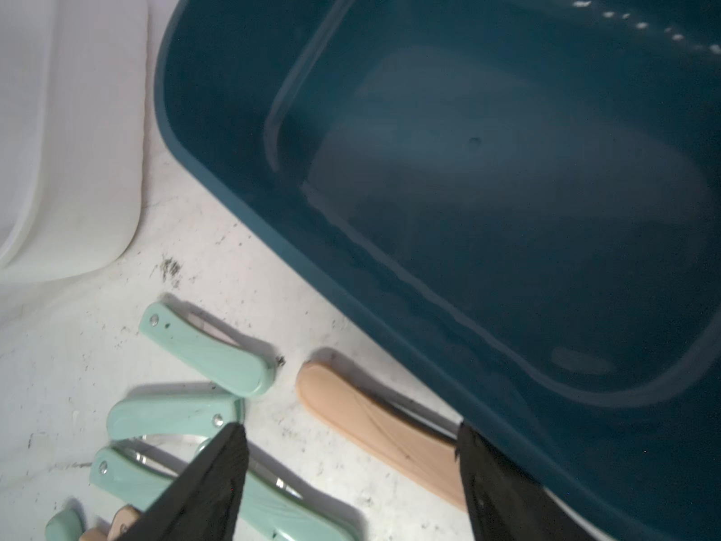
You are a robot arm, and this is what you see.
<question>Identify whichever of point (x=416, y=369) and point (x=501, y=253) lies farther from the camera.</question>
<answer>point (x=501, y=253)</answer>
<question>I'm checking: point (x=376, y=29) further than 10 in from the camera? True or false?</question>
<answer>false</answer>
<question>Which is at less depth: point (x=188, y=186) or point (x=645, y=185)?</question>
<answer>point (x=645, y=185)</answer>
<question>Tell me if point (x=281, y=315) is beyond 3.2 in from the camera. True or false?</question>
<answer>true</answer>
